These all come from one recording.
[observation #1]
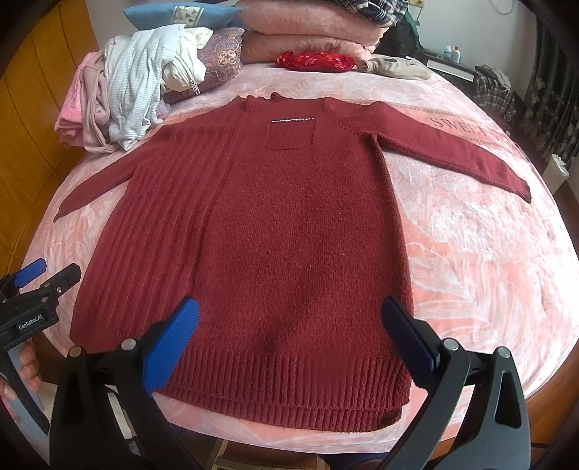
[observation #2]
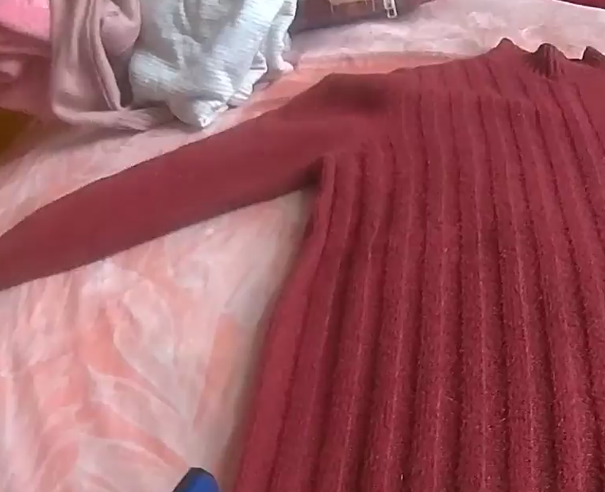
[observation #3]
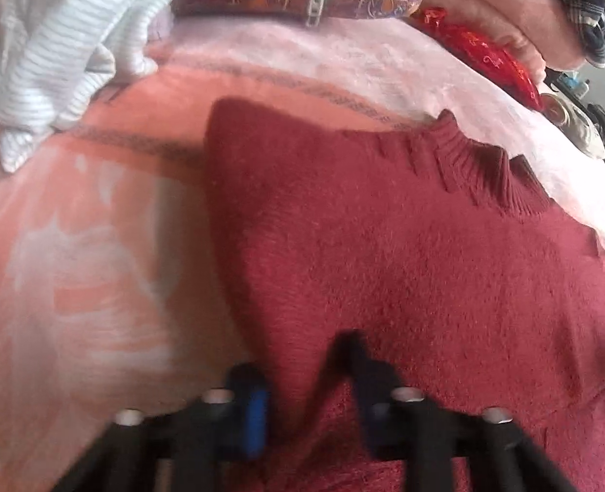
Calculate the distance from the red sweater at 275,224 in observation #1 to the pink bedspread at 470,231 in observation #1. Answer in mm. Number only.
269
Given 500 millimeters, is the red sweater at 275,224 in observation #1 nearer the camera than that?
yes
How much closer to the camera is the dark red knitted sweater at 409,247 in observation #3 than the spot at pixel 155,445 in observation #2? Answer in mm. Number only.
113
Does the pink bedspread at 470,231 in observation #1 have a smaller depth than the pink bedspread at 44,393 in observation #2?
yes
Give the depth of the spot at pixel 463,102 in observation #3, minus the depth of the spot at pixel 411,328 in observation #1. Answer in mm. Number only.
229
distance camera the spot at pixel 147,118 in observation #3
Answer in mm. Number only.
177
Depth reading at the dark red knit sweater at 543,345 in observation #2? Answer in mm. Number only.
230
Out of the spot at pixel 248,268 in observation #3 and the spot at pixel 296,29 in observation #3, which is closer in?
spot at pixel 248,268 in observation #3
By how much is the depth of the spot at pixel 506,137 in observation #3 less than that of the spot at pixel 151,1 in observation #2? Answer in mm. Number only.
242
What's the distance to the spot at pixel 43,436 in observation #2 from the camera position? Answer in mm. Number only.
285
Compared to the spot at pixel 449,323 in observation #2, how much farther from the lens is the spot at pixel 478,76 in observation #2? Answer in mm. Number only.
202
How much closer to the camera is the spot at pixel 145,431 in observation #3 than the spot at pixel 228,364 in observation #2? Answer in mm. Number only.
226
